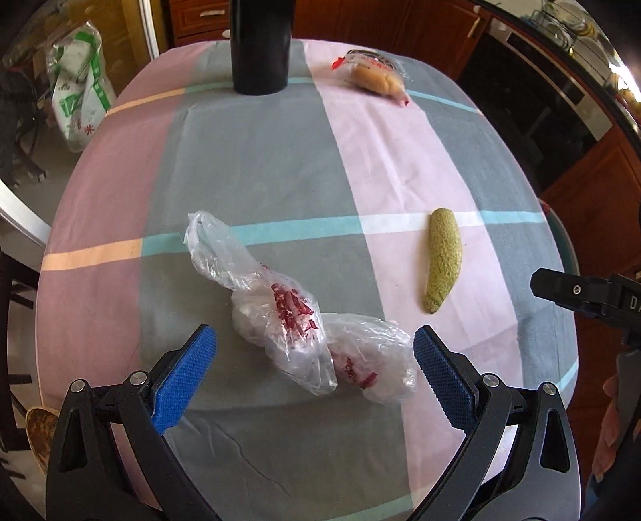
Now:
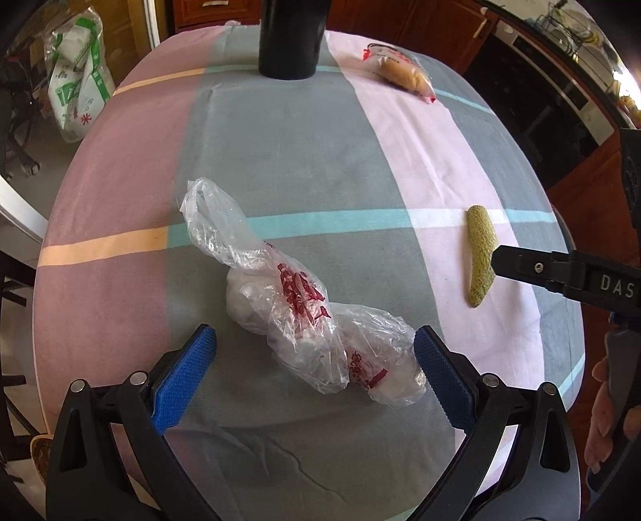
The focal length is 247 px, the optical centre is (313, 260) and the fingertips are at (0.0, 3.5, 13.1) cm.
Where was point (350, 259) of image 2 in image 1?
[293, 267]
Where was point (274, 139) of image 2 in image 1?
[237, 156]
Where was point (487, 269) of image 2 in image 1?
[444, 274]
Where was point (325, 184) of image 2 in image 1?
[278, 196]
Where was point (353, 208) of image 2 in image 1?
[302, 217]
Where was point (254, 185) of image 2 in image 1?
[214, 201]
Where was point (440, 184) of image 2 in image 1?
[402, 188]
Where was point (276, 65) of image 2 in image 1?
[246, 82]
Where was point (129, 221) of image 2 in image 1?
[115, 233]
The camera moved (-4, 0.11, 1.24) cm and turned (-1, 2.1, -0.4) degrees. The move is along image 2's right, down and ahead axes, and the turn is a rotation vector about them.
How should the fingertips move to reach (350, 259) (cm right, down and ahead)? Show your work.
Same point in image 1: (293, 267)
Lens distortion: small
Without the rotation = (293, 267) rotated by (1, -2.1, 0.4) degrees = (284, 263)
Parallax in x = 284 - 350 = -66 px
Pixels from centre = 284 - 313 = -29 px
Depth = (focal length * move right - pixels from centre * move ahead) / parallax = (247 * (-4) - (-29) * 1.24) / (-66) = (-988 - (-35.96)) / (-66) = -952.04 / (-66) = 14.4 cm
Right of the camera = (x - centre x) * depth / focal length = (350 - 313) * 14.4 / 247 = 2.2 cm
Down from the camera = (y - centre y) * depth / focal length = (259 - 260) * 14.4 / 247 = -0.1 cm
Offset = (right, down, depth) - fingertips = (2.2, -0.1, 14.4) - (0.0, 3.5, 13.1) = (2.2, -3.6, 1.3) cm
Would closing now pinch that exact spot? no
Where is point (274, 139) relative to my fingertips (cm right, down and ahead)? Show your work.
Same point in image 1: (237, 156)
Lens distortion: too large to triangulate
Depth by eye: about 16.7 cm
Right of the camera: about -2.9 cm
Down from the camera: about -9.0 cm
Offset = (right, down, depth) - fingertips = (-2.9, -9.0, 16.7) - (0.0, 3.5, 13.1) = (-2.9, -12.5, 3.6) cm
Would closing now pinch that exact spot? no
